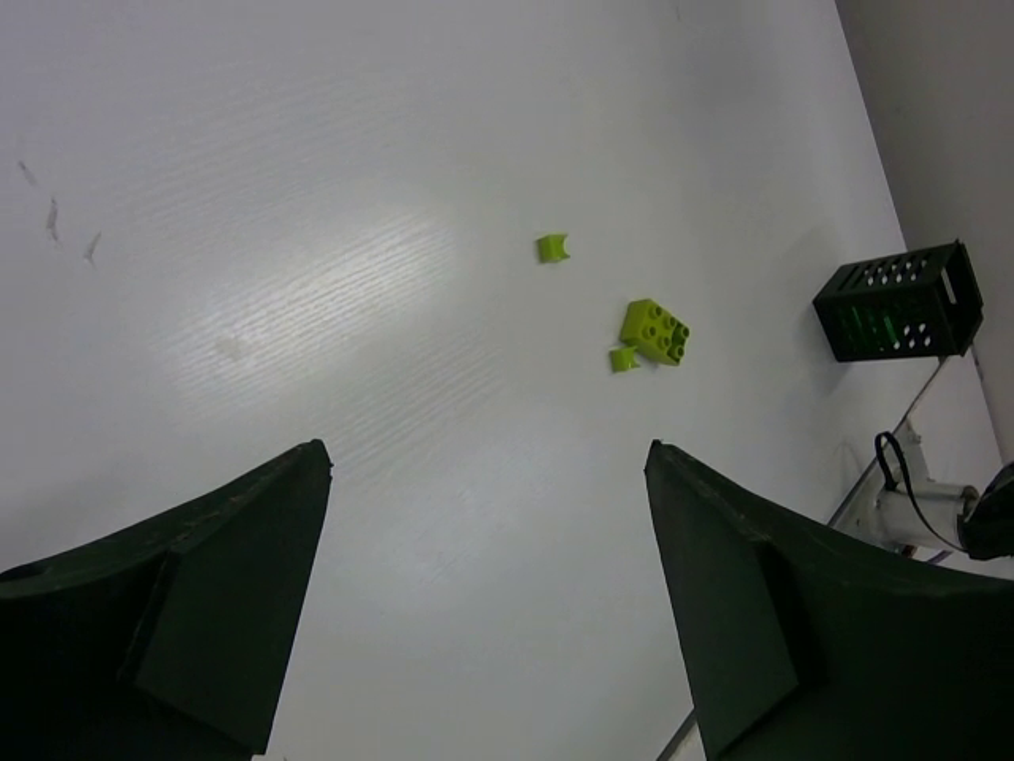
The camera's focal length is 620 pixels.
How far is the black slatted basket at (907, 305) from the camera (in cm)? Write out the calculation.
True span: about 9.6 cm
Opposite edges: (888, 257), (909, 356)
Span in the image = sqrt((909 - 888)^2 + (356 - 257)^2) = 101 px
Depth = focal length * true span / span in the image = 620 * 9.6 / 101 = 58.9 cm
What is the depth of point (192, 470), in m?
0.29
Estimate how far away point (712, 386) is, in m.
0.51
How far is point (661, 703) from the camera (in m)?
0.46
